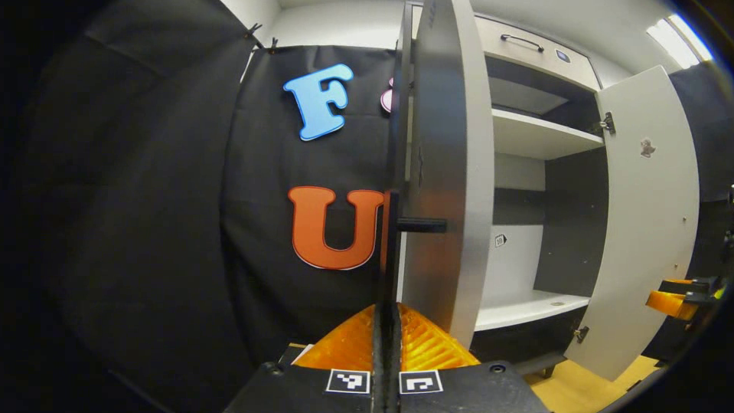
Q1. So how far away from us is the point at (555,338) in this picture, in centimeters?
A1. 33.2 cm

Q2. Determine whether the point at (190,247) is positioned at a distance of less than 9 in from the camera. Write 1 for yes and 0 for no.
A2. 0

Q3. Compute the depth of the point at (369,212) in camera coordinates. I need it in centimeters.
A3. 71.3 cm

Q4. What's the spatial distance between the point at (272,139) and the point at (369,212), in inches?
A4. 16.4 in

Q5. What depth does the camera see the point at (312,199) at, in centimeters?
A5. 72.1 cm

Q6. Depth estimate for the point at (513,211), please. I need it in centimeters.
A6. 54.0 cm

